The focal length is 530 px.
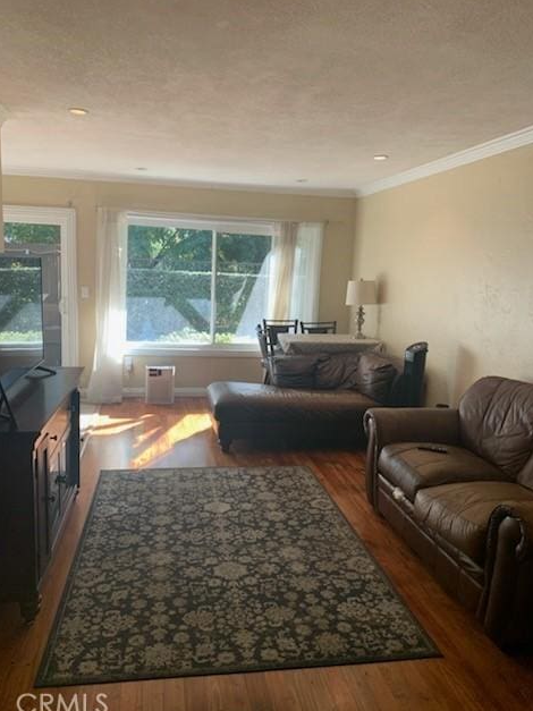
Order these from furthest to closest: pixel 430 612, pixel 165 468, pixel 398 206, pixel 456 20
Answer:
pixel 398 206, pixel 165 468, pixel 430 612, pixel 456 20

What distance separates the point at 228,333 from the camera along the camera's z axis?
660cm

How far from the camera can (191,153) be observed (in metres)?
4.52

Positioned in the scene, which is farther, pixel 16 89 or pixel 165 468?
pixel 165 468

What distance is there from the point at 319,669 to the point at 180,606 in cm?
69

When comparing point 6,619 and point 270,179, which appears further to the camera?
point 270,179

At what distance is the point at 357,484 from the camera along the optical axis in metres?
3.98

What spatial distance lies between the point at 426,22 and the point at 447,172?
2595 mm

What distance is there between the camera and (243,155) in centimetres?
454

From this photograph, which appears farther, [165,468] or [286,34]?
[165,468]

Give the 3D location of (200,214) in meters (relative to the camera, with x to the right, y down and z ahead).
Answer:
(-0.78, -1.65, 6.23)

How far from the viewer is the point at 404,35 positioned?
2.16 metres

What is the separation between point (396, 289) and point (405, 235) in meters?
0.55

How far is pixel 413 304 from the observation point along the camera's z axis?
198 inches

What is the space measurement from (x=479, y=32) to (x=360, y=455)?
3.35 meters

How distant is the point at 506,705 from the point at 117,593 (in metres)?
1.68

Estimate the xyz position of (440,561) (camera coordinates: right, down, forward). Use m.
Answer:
(0.86, 1.02, 2.60)

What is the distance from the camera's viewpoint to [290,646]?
218 cm

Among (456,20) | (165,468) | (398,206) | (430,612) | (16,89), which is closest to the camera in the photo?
(456,20)

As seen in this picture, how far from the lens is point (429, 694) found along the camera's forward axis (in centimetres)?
197

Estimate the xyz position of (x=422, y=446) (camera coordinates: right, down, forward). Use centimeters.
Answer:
(97, 57, 330)

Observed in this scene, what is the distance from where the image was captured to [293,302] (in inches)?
258

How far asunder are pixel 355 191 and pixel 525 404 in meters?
4.04
